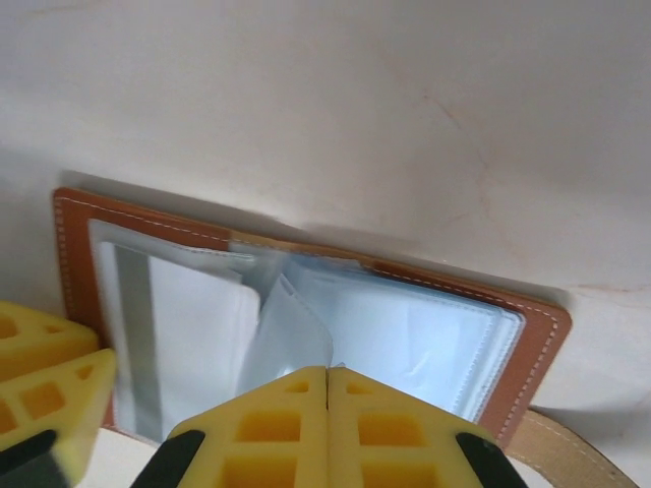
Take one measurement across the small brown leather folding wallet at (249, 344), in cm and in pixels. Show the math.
Physical size ≈ 16.2 cm
Endpoints: (65, 303), (526, 407)
Apparent size = √((526 - 65)² + (407 - 303)²) = 473 px
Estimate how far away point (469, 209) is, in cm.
11.0
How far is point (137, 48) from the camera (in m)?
0.11
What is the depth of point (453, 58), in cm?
9.6
